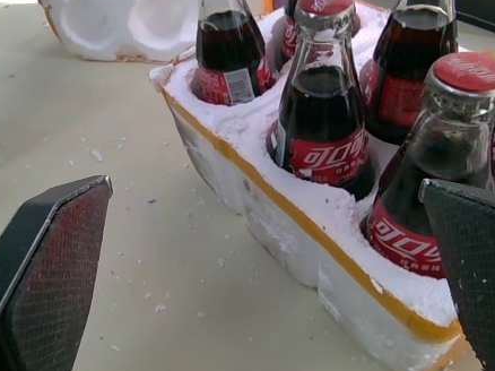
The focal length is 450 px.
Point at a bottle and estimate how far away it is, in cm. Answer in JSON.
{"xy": [446, 146], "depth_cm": 17.0}
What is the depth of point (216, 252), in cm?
32.0
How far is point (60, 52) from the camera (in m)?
0.575
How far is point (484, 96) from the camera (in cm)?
15.2
